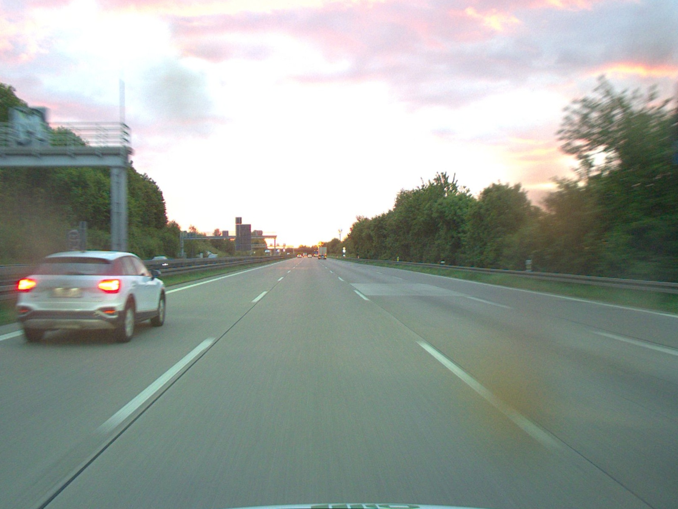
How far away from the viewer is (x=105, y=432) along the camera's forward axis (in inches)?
227

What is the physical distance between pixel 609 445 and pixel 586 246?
105ft

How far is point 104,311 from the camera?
33.3 ft

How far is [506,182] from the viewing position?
176 feet

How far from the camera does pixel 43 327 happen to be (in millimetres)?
8556

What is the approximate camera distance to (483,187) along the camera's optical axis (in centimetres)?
5959

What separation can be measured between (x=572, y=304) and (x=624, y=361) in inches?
450

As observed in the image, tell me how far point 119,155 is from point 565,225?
2423cm

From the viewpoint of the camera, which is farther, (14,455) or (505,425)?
(505,425)

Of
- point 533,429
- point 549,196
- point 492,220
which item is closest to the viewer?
point 533,429

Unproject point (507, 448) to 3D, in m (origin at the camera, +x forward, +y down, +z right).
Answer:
(5.47, 1.46, 1.34)

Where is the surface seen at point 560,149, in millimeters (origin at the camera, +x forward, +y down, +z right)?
(31324, -4559, 10094)

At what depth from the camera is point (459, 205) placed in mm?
69529

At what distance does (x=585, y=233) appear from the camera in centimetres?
3594

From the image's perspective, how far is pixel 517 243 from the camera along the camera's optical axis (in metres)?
47.0

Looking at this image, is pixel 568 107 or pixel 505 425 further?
pixel 568 107

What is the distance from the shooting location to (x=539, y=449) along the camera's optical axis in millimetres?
5482

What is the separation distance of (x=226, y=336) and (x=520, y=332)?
5729mm

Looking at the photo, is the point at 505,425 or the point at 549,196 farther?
the point at 549,196

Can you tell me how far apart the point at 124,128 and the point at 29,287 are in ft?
74.0

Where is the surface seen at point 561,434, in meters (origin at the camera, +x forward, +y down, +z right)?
(5.85, 1.46, 1.89)

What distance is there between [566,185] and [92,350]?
32.2 metres

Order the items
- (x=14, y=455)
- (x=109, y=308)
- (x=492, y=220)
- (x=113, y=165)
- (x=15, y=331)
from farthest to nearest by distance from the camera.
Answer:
(x=492, y=220)
(x=113, y=165)
(x=109, y=308)
(x=15, y=331)
(x=14, y=455)
